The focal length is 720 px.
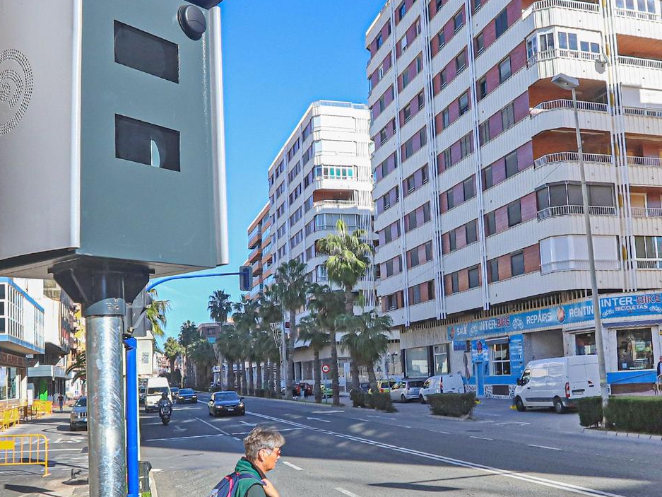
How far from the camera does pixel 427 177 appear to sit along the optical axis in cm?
5669

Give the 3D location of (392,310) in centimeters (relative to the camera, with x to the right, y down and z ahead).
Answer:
(538, 548, 6334)

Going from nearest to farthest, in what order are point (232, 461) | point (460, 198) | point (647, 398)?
point (232, 461) < point (647, 398) < point (460, 198)

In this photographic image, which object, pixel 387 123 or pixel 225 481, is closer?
pixel 225 481

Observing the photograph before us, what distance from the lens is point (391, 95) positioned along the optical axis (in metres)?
64.6

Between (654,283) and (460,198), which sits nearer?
(654,283)

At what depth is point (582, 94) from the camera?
4381 cm

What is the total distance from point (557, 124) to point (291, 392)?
38.5 meters

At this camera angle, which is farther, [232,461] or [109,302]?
[232,461]

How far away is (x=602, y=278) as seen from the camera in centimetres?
4033

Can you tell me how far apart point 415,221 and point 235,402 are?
24.6 meters

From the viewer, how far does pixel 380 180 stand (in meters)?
66.8

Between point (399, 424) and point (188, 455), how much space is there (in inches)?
424

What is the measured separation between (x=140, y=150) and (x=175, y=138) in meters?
0.15

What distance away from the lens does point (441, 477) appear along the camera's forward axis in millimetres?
13358

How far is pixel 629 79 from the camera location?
1705 inches

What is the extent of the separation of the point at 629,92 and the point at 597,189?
20.6 ft

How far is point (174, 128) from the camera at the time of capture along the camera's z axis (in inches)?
99.3

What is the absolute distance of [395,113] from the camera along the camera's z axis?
63256mm

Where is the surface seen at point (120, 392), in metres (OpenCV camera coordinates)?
(-0.71, 0.48, 2.37)

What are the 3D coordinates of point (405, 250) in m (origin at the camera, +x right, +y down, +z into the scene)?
(6.15, 0.26, 60.43)

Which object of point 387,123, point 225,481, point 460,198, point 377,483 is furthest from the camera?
point 387,123

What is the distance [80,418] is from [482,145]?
101ft
